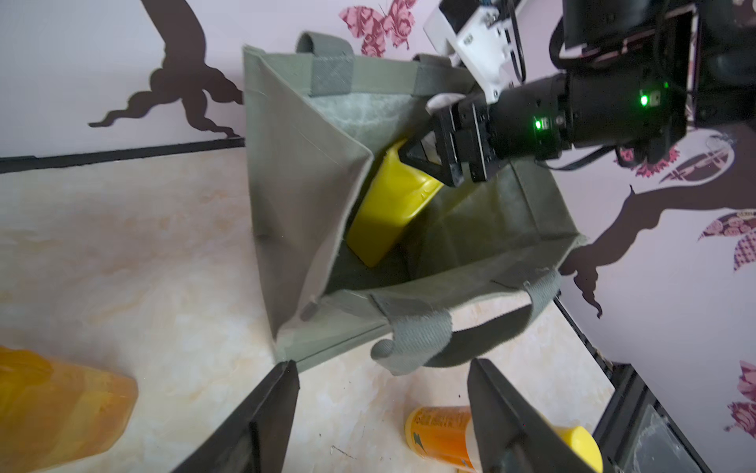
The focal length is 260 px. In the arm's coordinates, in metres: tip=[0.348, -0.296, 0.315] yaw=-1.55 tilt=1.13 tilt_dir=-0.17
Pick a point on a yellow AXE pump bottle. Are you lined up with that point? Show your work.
Yellow AXE pump bottle: at (389, 209)
Spot straight below the gripper: (293, 414)
Offset right in the picture ≈ 0.070 m
Offset up in the picture ≈ 0.209 m
Picture right, in the arm's axes = (cos(yaw), sin(yaw)) = (cos(-1.55), sin(-1.55)) = (0.021, -1.000)
Picture up, in the arm's axes = (-sin(yaw), cos(yaw)) = (1.000, 0.021)
Move = offset right × picture right + offset up × picture up = 0.070 × (0.021, -1.000) + 0.209 × (1.000, 0.021) = (0.210, -0.066) m
New position = tip + move = (0.348, -0.296) + (0.210, -0.066) = (0.558, -0.362) m
Length of the move = √(0.210² + (-0.066)²) = 0.220 m
Lined up (within 0.02 m)? 0.220 ≥ 0.02, so no
